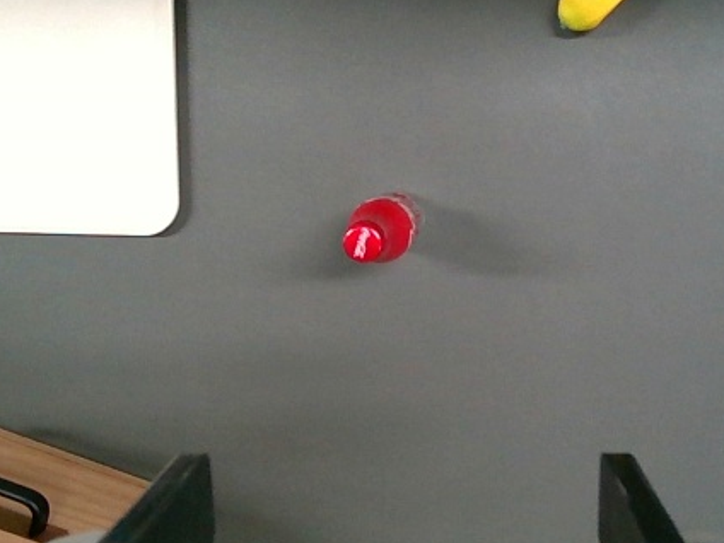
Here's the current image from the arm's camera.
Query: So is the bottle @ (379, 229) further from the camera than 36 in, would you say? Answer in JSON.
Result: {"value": false}
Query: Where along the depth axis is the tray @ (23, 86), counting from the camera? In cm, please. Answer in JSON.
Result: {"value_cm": 66}
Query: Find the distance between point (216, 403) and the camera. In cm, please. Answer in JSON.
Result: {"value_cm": 68}
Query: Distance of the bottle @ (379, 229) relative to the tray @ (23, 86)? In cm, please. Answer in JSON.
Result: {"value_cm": 42}
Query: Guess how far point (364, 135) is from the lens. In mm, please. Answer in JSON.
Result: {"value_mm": 615}
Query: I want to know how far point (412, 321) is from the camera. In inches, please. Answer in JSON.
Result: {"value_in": 25}
